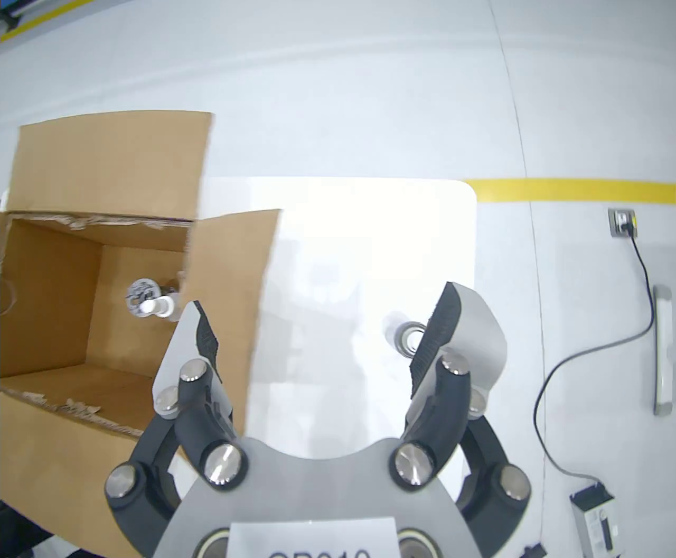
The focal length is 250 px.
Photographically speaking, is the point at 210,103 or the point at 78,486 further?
the point at 210,103

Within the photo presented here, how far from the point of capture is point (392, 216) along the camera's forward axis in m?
0.40

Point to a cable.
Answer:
[630, 230]

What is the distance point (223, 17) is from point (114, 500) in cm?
194.9

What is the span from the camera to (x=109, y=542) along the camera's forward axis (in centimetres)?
23.3

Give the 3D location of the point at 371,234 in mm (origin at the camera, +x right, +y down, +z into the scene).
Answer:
(73, -69, 402)

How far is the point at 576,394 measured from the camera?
81.2cm

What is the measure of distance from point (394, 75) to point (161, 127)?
1212 millimetres

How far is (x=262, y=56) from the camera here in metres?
1.19

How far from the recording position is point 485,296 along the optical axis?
0.90 m

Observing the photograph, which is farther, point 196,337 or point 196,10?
point 196,10

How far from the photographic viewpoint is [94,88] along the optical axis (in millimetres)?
1302

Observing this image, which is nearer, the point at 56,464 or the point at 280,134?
the point at 56,464

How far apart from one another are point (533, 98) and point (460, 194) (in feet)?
3.69

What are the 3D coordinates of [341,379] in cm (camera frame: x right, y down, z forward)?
(2.5, 15.1, 38.5)

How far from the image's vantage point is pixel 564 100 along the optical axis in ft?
3.21

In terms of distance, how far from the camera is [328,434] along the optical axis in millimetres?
381

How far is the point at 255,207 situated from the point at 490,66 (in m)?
1.34
